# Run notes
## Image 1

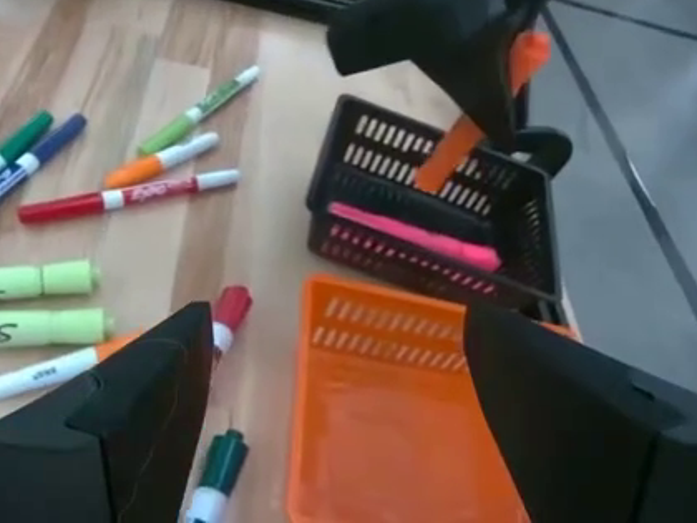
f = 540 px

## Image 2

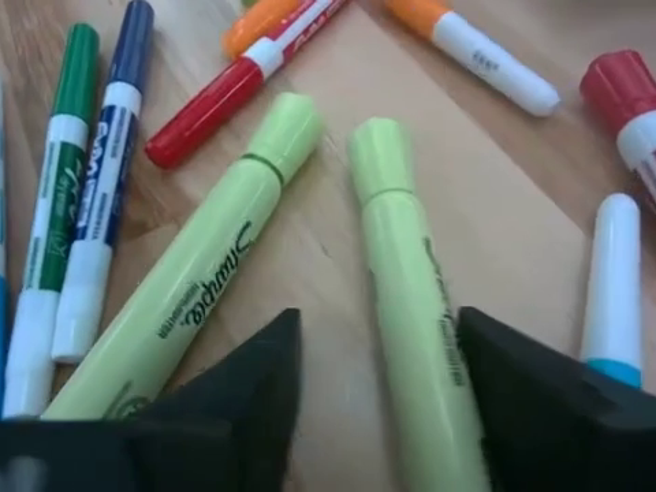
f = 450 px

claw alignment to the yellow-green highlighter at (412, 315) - Right: 0.4 cm; up: 1.2 cm
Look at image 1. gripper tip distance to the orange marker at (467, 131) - 22.8 cm
